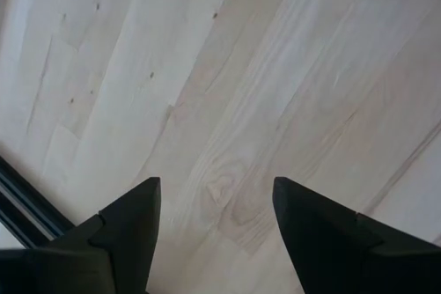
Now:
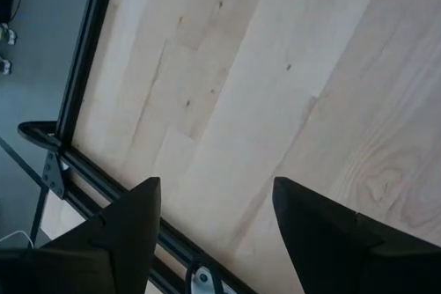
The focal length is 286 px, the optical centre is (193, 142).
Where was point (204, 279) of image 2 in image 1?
hidden
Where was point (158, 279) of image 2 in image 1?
hidden
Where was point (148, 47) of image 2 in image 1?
[37, 41]
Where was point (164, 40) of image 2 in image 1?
[51, 35]
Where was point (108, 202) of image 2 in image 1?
[3, 188]
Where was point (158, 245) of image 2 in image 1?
[47, 231]
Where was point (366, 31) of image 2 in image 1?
[210, 50]
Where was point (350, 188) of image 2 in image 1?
[196, 190]
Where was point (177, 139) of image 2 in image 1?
[64, 134]
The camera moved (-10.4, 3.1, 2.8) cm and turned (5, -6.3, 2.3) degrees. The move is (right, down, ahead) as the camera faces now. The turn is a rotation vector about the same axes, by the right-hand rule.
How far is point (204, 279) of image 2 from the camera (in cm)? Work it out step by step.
In image 1: hidden, so can't triangulate
Estimated depth ≈ 31.6 cm
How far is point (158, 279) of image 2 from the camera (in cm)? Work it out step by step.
In image 1: hidden, so can't triangulate
Estimated depth ≈ 35.4 cm
